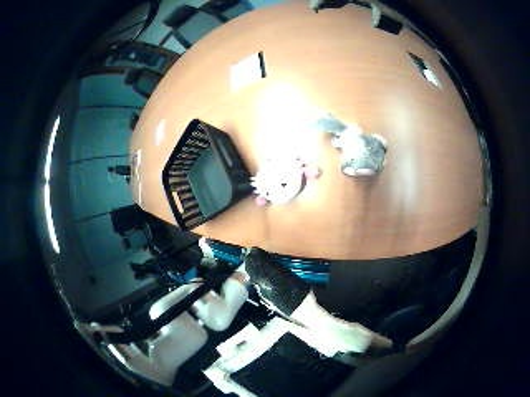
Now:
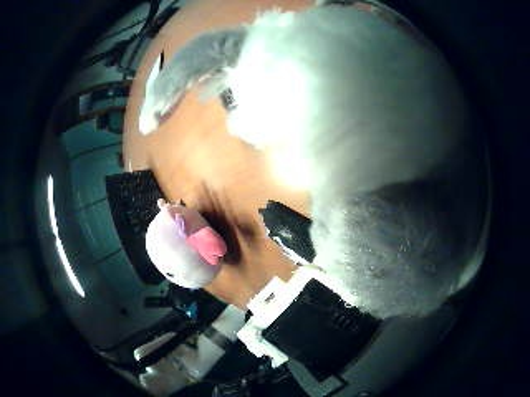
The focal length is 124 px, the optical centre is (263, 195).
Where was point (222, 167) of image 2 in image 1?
[312, 148]
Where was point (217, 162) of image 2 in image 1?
[310, 145]
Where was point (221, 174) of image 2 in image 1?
[310, 150]
